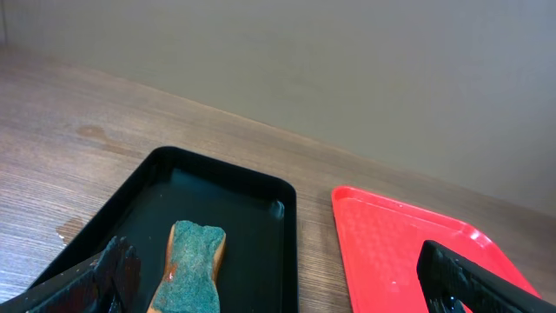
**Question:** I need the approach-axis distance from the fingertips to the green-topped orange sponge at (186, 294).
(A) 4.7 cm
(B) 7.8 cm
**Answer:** B

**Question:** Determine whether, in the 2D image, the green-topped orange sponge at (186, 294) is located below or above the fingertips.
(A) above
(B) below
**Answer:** B

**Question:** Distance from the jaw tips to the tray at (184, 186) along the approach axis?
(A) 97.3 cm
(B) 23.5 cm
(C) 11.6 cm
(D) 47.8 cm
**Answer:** B

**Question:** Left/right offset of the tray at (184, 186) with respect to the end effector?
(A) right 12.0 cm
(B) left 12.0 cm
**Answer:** B

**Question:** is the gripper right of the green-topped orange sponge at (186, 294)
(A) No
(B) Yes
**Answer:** B

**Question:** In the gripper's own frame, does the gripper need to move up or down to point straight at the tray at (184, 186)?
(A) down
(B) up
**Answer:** A

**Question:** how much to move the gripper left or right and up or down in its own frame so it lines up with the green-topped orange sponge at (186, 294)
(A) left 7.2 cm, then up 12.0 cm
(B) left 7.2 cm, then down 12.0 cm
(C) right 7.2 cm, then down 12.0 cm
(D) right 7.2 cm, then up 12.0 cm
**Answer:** B

